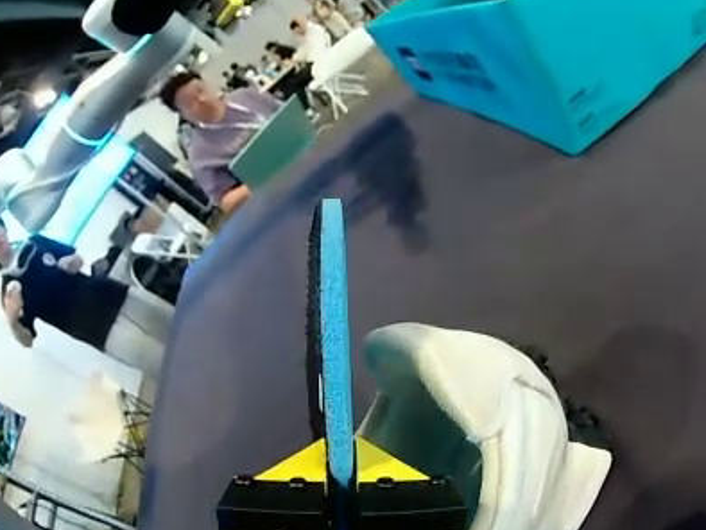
- How far are the spot at pixel (230, 31) and the thin insole at (332, 348) from each other? [centimetres] A rough figure will do.
- roughly 692 centimetres
- what is distance between the spot at pixel (81, 74) and the spot at pixel (355, 188)
[centimetres] A rough figure will do.
- roughly 724 centimetres
- How much deeper does the spot at pixel (230, 31) sit in the image than the thin insole at (332, 348)? [centimetres] A rough figure will do.
- roughly 522 centimetres
- camera to the spot at pixel (95, 496) distance pls
[centimetres] A rough figure will do.
- roughly 200 centimetres
- Report the point-to-point distance between the spot at pixel (230, 101) and the spot at pixel (190, 505). [centimetres] A rough figure will do.
- roughly 172 centimetres
- How far is the spot at pixel (68, 264) away from the spot at pixel (95, 496)? [centimetres] A rough figure will do.
- roughly 198 centimetres
- The spot at pixel (355, 188) is how far from the camera? [centimetres] A rough figure will do.
- roughly 48 centimetres
